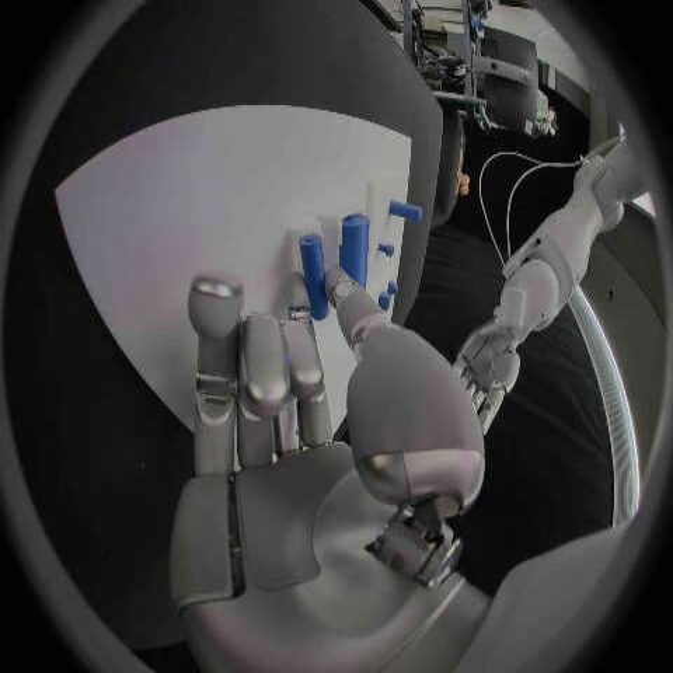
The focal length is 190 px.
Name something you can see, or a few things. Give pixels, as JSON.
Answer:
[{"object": "small blue peg", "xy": [314, 274]}]

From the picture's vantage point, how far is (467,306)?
1271 millimetres

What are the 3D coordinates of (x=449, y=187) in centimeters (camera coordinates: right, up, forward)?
(86.8, 87.1, 106.1)

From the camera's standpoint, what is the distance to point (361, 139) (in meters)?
0.144

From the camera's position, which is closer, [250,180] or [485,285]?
[250,180]

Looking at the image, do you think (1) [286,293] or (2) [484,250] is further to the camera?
(2) [484,250]

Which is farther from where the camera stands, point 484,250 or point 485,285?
point 484,250

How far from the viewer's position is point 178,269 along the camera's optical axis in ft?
0.241

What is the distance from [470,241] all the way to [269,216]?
299.0 cm

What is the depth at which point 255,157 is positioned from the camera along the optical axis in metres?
0.084

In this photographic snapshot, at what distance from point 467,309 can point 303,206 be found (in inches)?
61.97

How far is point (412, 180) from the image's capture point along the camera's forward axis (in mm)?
302

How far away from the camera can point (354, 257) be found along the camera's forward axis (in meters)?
0.150

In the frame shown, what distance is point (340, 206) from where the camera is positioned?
0.511 ft

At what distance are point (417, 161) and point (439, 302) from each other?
3.901 feet

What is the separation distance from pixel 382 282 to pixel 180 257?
0.276 m

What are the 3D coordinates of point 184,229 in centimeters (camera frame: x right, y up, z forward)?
(-7.0, 4.1, 6.9)

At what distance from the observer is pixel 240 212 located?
90mm
